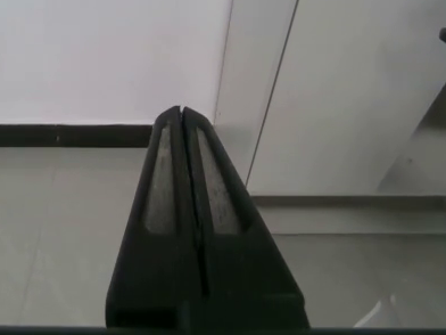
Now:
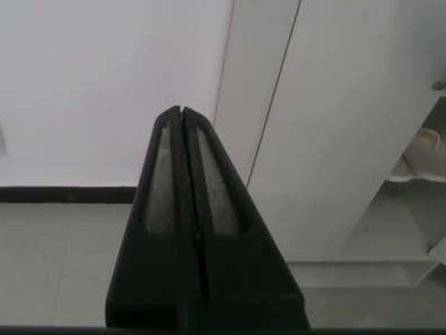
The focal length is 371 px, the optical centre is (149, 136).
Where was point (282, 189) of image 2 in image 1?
[323, 74]
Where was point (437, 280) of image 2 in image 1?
out of view
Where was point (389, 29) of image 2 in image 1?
out of view
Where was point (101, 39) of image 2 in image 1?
out of view
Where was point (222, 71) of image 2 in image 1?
out of view
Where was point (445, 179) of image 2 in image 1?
out of view
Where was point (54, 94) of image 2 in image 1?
out of view
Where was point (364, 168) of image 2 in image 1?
[431, 39]
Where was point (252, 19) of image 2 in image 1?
out of view
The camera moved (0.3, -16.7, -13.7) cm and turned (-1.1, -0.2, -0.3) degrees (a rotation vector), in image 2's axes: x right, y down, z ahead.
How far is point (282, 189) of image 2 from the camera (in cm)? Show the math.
In image 1: (323, 74)
Lens distortion: small
Corrected for the turn = (323, 74) rotated by (1.1, 0.2, 0.3) degrees = (326, 67)
Shift in y = 67 - 189 = -122 px
Pixels from centre = 67 - 136 = -69 px
Depth = (focal length * move down - pixels from centre * move ahead) / shift = (371 * (-16.7) - (-69) * (-13.7)) / (-122) = (-6195.7 - 945.3) / (-122) = -7141 / (-122) = 58.5 cm
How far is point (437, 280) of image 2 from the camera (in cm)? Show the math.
In image 1: out of view, so can't triangulate
Estimated depth ~ 85.9 cm
